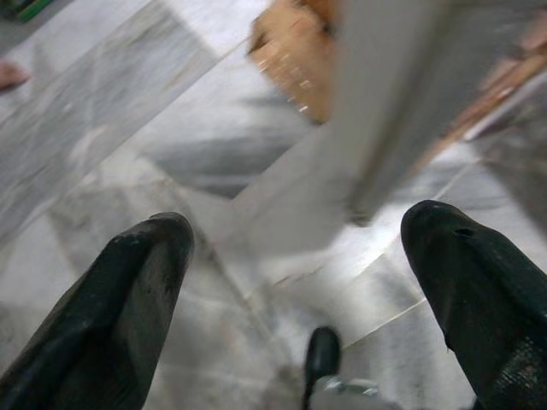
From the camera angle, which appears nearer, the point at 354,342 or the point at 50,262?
the point at 354,342

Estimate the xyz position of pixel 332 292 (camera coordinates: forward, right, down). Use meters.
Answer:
(0.692, 0.113, 0.175)

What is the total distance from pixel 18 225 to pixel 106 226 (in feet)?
0.811

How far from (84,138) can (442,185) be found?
2.855 feet

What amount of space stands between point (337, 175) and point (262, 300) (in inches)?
12.34

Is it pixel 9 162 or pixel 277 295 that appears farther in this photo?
pixel 9 162

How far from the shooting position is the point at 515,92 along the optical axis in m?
0.667

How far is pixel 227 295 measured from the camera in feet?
2.363

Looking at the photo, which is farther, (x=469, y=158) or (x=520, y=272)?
(x=469, y=158)

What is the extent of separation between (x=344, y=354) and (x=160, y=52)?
856 mm

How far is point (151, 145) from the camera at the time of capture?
2.822ft

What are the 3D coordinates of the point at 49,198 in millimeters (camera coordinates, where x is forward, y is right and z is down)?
(871, -569, -16)

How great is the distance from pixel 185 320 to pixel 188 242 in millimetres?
681

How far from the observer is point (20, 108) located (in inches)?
36.83

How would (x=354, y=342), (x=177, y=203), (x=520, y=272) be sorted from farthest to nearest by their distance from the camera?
1. (x=177, y=203)
2. (x=354, y=342)
3. (x=520, y=272)

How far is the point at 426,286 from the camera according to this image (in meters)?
0.091

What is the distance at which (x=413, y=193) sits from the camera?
0.727 meters

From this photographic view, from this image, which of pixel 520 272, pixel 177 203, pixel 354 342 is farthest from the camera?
pixel 177 203

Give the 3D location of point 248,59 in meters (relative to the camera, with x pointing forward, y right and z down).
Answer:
(0.872, -0.069, -0.367)

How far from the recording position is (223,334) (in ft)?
2.297

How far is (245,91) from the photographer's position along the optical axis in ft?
2.817

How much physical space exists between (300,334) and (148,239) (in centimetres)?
65.6

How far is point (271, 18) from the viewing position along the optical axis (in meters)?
0.883
